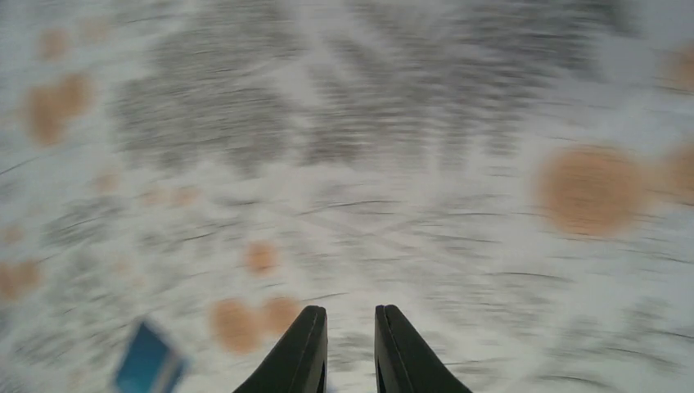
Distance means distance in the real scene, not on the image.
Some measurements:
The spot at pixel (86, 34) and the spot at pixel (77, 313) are 22 cm apart.
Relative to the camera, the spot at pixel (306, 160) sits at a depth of 19 cm.
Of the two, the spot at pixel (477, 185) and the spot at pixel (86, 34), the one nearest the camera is the spot at pixel (477, 185).
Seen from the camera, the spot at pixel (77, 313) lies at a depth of 29 cm.
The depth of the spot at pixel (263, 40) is 19 cm.
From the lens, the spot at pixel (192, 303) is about 24 cm away.
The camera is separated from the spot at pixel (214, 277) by 23 cm.
